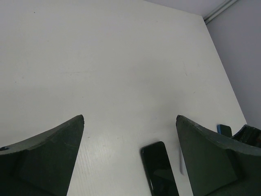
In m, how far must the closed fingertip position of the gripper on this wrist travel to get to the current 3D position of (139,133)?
0.237

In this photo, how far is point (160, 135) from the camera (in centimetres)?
40.9

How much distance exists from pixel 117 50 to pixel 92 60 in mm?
80

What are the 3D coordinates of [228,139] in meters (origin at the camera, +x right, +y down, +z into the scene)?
(0.055, 0.022, 0.090)

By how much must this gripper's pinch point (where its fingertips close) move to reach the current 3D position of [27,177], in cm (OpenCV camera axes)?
(-4.4, 1.7, -8.0)

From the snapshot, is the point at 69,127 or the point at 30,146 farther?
the point at 69,127

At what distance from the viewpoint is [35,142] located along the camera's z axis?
8.5 cm

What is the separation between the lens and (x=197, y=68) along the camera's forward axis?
59.7cm

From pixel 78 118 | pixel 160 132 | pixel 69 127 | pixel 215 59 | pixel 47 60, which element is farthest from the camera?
pixel 215 59

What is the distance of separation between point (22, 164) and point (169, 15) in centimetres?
66.6

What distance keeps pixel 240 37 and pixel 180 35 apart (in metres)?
0.310

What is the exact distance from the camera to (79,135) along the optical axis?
136 millimetres

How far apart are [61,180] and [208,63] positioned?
0.695 m

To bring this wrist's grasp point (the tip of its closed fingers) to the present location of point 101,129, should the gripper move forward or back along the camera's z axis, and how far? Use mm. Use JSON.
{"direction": "forward", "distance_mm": 183}

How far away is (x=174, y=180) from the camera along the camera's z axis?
0.381 m

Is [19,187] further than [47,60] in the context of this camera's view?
No

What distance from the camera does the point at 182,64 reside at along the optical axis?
0.554 meters

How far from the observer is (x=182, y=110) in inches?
18.99

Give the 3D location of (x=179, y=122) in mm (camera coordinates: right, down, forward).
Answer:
(42, 19, 141)

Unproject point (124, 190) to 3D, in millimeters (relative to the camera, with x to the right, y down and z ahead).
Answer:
(-14, 180, 320)

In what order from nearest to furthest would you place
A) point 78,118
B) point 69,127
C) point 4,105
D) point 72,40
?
point 69,127, point 78,118, point 4,105, point 72,40

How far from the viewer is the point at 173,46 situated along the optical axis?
55.7 centimetres

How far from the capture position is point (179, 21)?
633 millimetres

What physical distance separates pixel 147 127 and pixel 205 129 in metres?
0.294

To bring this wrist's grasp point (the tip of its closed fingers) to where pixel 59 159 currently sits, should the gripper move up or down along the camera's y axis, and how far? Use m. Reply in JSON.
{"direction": "down", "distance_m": 0.020}

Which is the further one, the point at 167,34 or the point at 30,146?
the point at 167,34

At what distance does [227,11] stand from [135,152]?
0.758m
